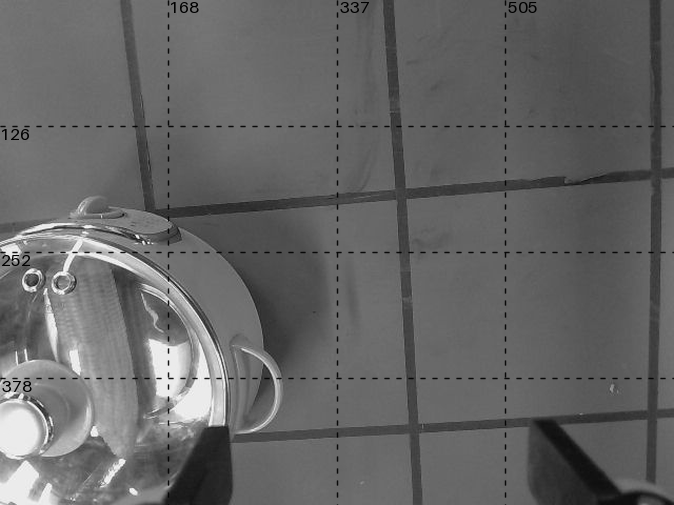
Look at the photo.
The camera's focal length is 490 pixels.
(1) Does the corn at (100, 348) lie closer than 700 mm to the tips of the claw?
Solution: yes
